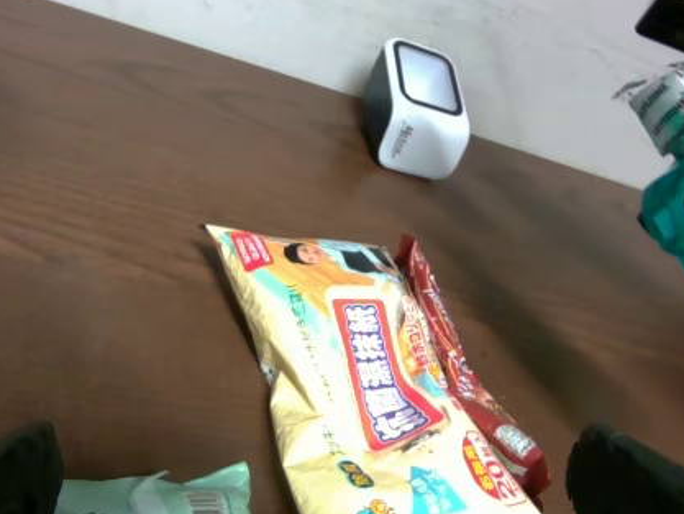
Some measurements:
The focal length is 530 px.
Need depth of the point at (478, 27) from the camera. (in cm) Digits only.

58.5

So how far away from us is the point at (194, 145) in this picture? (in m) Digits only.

0.412

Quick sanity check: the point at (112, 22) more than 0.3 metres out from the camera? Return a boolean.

true

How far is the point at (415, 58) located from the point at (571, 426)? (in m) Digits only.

0.356

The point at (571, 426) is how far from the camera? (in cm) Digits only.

36.2

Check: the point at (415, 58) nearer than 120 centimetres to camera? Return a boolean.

true

